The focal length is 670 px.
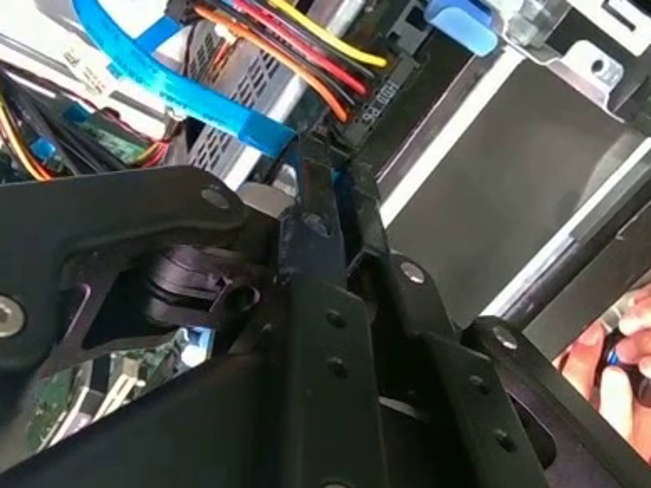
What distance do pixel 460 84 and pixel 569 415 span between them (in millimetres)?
85

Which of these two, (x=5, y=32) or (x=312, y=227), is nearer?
(x=312, y=227)

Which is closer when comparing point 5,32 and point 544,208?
point 544,208

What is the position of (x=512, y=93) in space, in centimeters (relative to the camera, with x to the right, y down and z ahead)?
(6.9, -5.6, 24.9)

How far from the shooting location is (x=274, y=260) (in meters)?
0.12

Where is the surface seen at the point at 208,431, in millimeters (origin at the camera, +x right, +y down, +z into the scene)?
(-13, 22, 77)

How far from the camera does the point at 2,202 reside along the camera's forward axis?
0.283 feet

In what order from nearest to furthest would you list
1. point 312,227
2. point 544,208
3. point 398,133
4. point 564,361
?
point 312,227 → point 398,133 → point 544,208 → point 564,361

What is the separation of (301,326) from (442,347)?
0.087 ft

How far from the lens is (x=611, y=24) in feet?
0.48

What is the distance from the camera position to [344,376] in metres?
0.09

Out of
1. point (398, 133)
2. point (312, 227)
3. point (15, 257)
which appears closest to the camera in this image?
point (15, 257)

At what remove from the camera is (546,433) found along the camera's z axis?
11.4 centimetres

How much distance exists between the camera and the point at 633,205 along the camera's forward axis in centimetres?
17.3

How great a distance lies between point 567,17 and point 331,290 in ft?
0.32

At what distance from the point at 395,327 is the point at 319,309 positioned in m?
0.03

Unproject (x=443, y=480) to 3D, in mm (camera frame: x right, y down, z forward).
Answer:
(15, 30, 88)

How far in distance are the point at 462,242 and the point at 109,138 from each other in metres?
0.14

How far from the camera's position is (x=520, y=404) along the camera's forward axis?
0.387ft

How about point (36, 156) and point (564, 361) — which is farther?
point (564, 361)

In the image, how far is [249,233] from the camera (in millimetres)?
122

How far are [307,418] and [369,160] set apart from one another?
106 mm

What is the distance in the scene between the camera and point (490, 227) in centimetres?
21.9
